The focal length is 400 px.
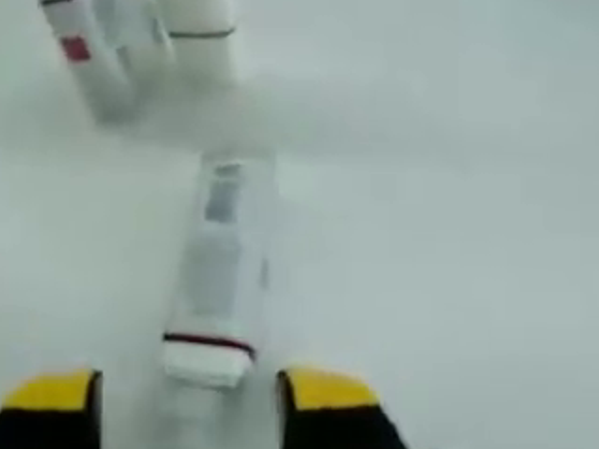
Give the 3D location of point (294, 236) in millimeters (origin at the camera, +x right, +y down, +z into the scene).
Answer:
(-2, 5, 160)

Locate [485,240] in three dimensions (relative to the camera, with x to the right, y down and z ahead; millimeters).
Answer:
(83, 8, 160)

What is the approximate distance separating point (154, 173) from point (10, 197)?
0.281 ft

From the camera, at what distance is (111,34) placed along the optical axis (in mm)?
161

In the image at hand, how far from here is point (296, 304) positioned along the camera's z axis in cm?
14.4

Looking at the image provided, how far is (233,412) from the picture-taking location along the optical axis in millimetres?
122

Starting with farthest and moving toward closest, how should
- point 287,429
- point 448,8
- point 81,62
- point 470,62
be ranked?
point 448,8, point 470,62, point 81,62, point 287,429

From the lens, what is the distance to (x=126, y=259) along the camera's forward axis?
0.498ft

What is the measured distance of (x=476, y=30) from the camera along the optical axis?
25.3 centimetres

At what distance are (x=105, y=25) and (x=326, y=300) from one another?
0.529ft

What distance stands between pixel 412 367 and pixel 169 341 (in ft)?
0.28

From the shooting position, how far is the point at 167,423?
0.387 ft

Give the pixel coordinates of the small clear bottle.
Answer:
(208,260)

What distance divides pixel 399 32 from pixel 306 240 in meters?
0.18

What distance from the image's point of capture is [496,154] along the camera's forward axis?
0.611 ft

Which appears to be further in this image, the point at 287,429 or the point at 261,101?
the point at 261,101

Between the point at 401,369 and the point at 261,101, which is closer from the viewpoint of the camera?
the point at 401,369

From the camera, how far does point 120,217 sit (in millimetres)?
163
